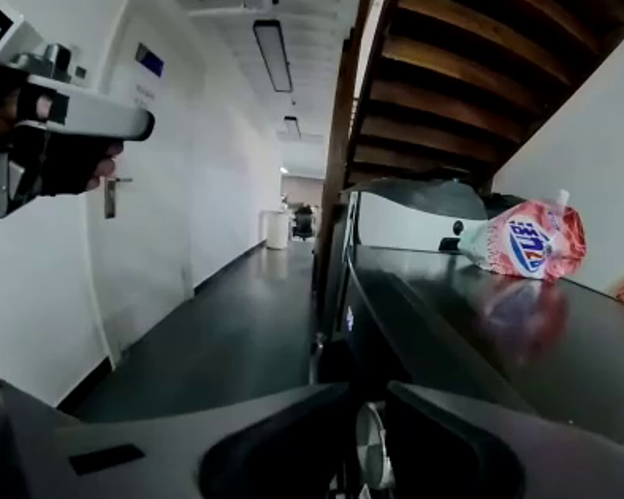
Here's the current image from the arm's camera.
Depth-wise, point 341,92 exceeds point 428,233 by 993 millimeters.
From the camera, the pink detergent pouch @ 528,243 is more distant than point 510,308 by 125 millimeters.
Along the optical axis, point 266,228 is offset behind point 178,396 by 3872 millimeters.
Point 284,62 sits 1970 millimeters from the camera.
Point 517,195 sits 1350 millimeters from the camera.
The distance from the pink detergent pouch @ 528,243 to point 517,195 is 1530 millimeters.
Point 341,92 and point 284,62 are 759 millimeters apart.
